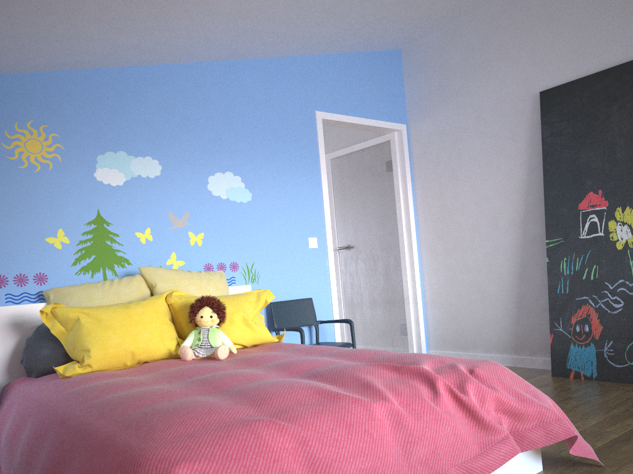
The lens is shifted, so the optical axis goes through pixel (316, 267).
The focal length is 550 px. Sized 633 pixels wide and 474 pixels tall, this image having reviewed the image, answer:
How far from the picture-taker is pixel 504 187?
4.23m

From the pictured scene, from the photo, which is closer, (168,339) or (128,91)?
(168,339)

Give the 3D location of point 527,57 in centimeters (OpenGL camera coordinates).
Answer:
(155, 154, -402)

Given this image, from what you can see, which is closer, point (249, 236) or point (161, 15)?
point (161, 15)

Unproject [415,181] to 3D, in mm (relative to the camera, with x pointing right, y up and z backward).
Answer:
(894, 770, -4935)

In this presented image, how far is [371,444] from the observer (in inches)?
61.3

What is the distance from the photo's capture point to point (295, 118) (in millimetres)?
4184

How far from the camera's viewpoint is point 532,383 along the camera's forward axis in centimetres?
361

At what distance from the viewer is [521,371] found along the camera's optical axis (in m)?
4.02

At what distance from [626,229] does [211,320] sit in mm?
2607

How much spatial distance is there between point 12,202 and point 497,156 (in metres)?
3.36

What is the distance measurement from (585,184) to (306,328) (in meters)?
2.17

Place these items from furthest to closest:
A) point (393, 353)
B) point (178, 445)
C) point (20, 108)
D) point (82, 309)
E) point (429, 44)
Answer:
point (429, 44) > point (20, 108) > point (82, 309) > point (393, 353) > point (178, 445)

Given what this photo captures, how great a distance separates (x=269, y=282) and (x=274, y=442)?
2533 millimetres

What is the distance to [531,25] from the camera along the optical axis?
3985 mm

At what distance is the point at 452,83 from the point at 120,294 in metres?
3.19

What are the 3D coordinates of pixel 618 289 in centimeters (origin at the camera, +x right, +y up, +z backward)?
(190, -14, -345)

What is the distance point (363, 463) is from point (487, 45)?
12.4 feet

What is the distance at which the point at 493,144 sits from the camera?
4284 mm

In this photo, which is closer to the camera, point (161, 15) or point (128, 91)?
point (161, 15)

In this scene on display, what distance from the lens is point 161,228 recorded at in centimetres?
347

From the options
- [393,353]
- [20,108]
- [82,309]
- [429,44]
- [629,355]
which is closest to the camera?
[393,353]

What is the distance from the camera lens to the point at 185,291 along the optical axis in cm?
314
